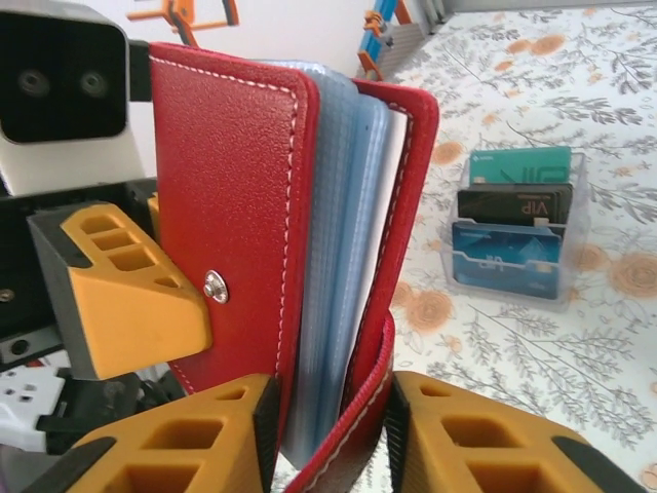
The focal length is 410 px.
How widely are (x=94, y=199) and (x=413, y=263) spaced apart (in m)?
0.34

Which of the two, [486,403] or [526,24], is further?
[526,24]

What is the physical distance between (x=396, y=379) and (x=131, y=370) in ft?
0.26

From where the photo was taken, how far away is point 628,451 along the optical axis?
0.853 feet

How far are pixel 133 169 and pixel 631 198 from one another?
394 mm

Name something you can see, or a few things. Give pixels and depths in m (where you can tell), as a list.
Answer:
- clear box (513, 221)
- card holder (246, 226): 0.085 m

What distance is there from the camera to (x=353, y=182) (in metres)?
0.07

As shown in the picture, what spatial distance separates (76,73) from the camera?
136mm

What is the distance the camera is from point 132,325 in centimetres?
11.1

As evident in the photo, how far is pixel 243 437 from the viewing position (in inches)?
2.52

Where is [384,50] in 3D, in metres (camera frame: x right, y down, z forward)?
(0.105, -0.372, 0.770)

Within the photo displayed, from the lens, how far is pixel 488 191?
363mm

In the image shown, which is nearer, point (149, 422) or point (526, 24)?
point (149, 422)

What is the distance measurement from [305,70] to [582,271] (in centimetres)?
35.4

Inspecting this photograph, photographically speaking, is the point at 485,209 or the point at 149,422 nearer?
the point at 149,422

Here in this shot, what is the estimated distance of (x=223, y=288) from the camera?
9.8 cm

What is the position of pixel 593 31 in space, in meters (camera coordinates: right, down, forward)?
(0.329, -0.267, 0.499)

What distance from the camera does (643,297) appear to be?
1.002 feet
